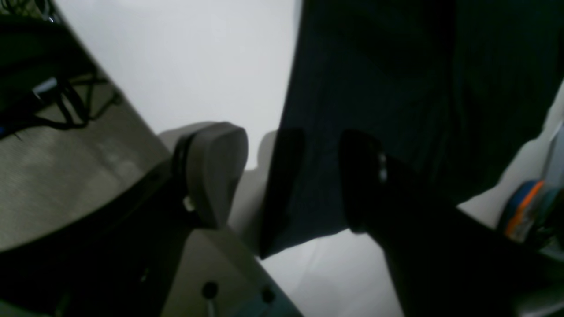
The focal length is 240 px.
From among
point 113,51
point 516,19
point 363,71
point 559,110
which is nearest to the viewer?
point 113,51

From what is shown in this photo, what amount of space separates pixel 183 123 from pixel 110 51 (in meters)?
0.04

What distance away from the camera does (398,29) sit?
6.57 inches

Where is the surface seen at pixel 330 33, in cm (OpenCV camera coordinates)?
(2.8, -7.4, 14.1)

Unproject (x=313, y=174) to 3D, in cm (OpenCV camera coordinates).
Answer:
(2.2, 1.1, 17.7)

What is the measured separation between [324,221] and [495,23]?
235mm

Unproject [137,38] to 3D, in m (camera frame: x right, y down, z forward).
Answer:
(-0.061, -0.051, 0.101)

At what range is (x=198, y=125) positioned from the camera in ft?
0.42

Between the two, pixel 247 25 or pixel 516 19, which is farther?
pixel 516 19

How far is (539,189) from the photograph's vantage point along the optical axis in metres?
0.47

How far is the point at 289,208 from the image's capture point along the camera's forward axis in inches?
7.05

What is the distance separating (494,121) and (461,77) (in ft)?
0.38

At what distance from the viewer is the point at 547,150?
1.453 ft

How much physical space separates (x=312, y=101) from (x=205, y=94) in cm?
6.6

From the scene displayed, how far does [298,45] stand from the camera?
0.14m

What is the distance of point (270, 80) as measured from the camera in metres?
0.14

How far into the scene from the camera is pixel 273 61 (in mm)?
133

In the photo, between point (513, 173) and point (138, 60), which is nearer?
point (138, 60)

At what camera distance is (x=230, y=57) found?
0.12 m

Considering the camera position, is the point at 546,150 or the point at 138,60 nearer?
the point at 138,60

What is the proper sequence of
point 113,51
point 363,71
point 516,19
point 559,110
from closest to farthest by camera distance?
point 113,51, point 363,71, point 516,19, point 559,110

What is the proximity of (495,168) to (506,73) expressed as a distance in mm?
142

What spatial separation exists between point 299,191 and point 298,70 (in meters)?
0.08
